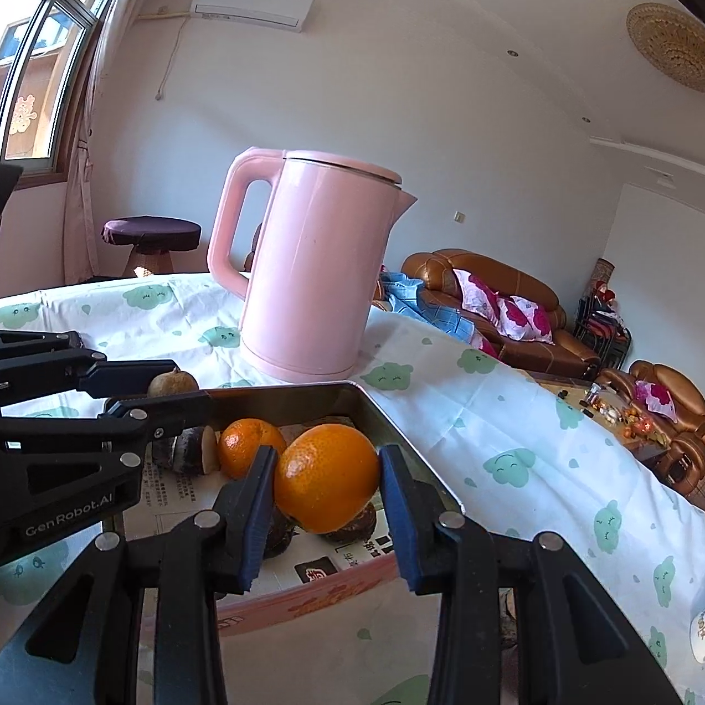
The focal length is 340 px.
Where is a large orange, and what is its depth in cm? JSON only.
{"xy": [329, 471], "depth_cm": 10.4}
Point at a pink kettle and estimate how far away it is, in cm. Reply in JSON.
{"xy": [332, 211], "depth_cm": 27.8}
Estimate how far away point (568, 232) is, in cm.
287.5
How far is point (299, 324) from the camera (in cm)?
32.6
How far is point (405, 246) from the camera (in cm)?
258.0
